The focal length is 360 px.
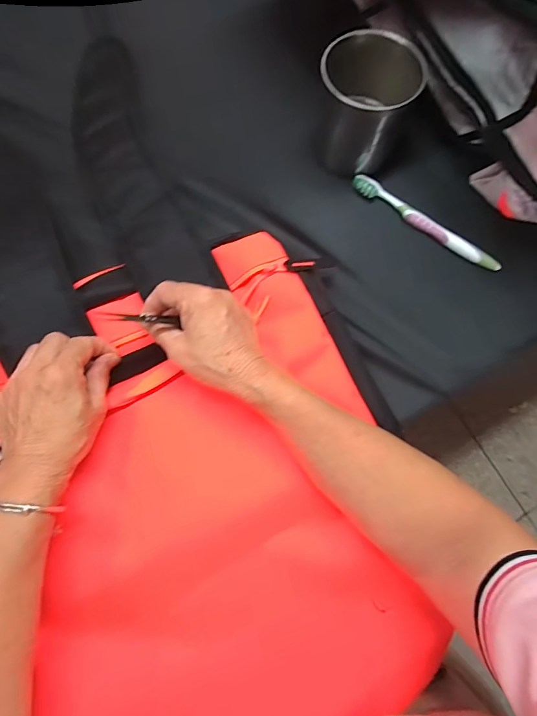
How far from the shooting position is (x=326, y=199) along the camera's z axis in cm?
42.2

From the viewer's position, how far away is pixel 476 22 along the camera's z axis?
366mm

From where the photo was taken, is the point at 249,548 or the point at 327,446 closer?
the point at 327,446

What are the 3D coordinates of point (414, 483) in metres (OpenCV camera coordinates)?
(0.113, 0.097, 0.279)

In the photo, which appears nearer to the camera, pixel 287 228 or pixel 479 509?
pixel 479 509

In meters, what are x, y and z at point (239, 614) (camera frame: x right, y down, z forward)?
(-0.026, 0.226, 0.317)

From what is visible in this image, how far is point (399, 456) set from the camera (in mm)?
285

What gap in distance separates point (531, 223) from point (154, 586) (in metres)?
0.528

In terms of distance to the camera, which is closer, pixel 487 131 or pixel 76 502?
pixel 76 502

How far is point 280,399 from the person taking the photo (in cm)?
28.5

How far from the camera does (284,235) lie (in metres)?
0.408

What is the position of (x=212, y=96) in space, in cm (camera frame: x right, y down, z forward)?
(-6.6, -30.9, 42.5)

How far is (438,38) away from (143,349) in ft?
1.532

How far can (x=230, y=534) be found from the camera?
0.334 metres

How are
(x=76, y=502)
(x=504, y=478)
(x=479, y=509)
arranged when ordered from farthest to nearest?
(x=504, y=478) > (x=76, y=502) > (x=479, y=509)

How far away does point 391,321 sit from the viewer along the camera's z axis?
1.229 feet

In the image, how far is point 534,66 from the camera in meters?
0.320

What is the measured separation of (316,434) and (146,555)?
0.603 feet

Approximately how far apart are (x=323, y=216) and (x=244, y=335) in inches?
7.91

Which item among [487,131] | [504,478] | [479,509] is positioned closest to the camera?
[479,509]

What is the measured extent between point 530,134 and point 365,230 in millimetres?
169

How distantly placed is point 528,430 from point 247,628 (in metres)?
1.161

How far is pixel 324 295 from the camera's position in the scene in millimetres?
361
